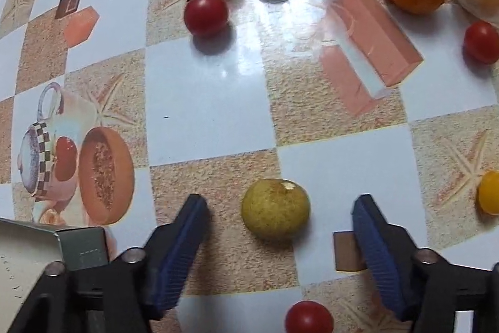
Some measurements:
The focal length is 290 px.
The physical width of the green fruit at (274,209) comes out to 2.7 cm.
The camera sees the red tomato at (308,323) at a depth of 9.7 cm.
